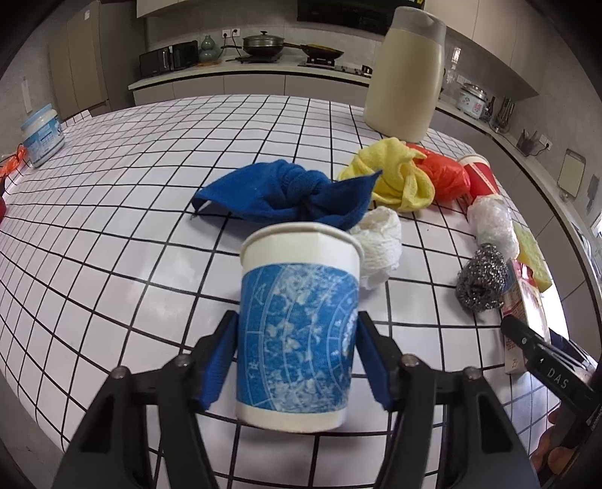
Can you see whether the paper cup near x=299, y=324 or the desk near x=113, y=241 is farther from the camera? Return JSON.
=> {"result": "desk"}
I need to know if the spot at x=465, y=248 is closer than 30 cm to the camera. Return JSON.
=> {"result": true}
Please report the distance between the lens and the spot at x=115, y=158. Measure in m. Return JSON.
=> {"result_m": 0.259}
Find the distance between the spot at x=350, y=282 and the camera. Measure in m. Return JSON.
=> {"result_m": 0.100}
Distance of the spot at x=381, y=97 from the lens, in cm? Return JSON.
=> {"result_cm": 29.6}
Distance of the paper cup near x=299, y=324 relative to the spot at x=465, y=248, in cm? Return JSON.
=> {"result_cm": 21.6}
